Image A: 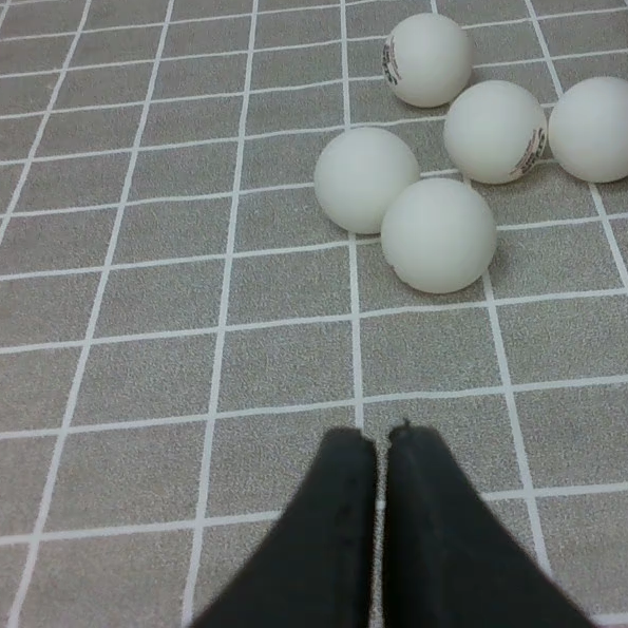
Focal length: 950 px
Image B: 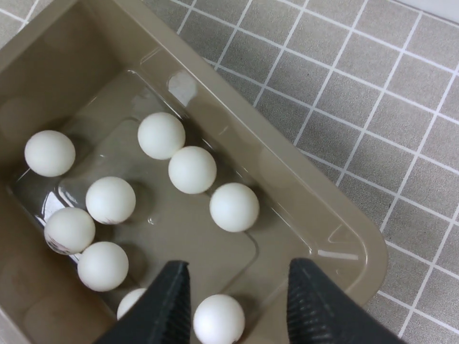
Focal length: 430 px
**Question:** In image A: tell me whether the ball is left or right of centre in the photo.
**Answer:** right

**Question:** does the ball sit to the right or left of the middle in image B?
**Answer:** left

